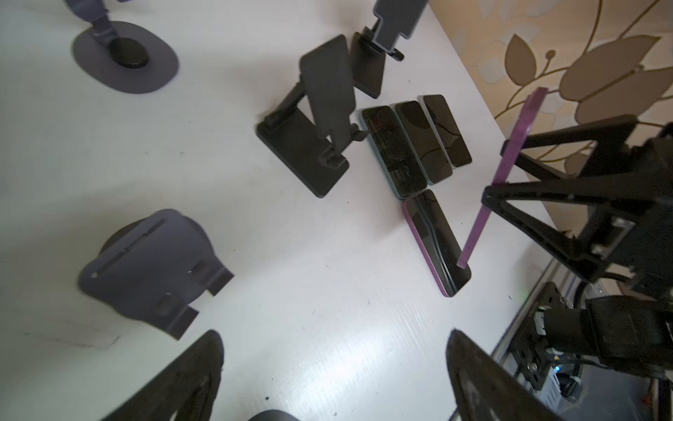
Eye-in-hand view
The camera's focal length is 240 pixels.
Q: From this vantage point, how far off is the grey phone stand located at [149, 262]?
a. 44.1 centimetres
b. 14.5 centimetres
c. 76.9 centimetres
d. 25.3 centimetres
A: b. 14.5 centimetres
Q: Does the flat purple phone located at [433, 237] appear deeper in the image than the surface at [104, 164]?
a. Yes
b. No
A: a. Yes
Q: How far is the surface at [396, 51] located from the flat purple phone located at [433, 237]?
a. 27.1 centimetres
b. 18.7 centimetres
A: a. 27.1 centimetres
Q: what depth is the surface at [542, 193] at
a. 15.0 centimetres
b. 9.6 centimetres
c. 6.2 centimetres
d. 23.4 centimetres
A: a. 15.0 centimetres
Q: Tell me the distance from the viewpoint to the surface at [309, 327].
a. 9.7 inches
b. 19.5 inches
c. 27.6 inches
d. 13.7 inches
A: a. 9.7 inches
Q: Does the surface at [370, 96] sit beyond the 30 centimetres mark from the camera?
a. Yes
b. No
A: a. Yes
